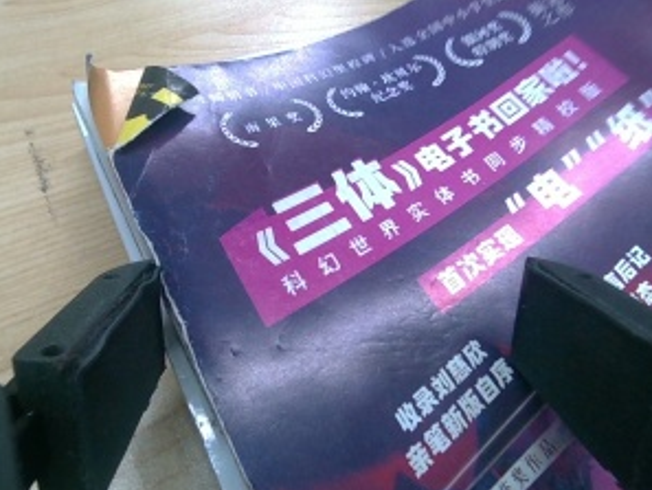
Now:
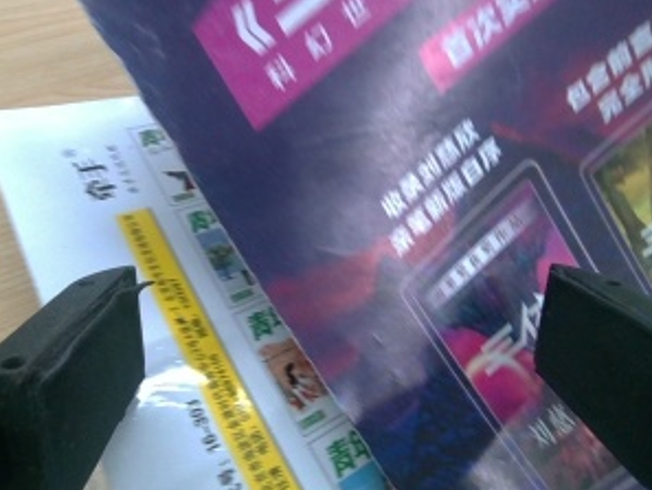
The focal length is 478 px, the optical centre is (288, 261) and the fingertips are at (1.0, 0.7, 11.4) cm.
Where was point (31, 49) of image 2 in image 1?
[107, 10]
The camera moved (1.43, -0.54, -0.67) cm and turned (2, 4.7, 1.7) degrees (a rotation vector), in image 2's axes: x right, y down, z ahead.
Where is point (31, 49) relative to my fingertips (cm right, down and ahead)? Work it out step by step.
In image 1: (107, 10)
Lens distortion: small
Without the rotation = (107, 10) rotated by (-2, -4.7, -1.7) degrees = (57, 29)
Shift in x = 57 - 31 = 26 px
Pixels from centre = 57 - 288 = -231 px
Depth = (focal length × move right - pixels from centre × move ahead) / shift = (478 × 1.43 - (-231) × (-0.67)) / 26 = (683.54 - 154.77) / 26 = 528.77 / 26 = 20.3 cm
Right of the camera = (x - centre x) × depth / focal length = (31 - 288) × 20.3 / 478 = -10.9 cm
Down from the camera = (y - centre y) × depth / focal length = (49 - 261) × 20.3 / 478 = -9.0 cm
Offset = (right, down, depth) - fingertips = (-10.9, -9.0, 20.3) - (1.0, 0.7, 11.4) = (-11.9, -9.7, 8.9) cm
Between the fingers? no
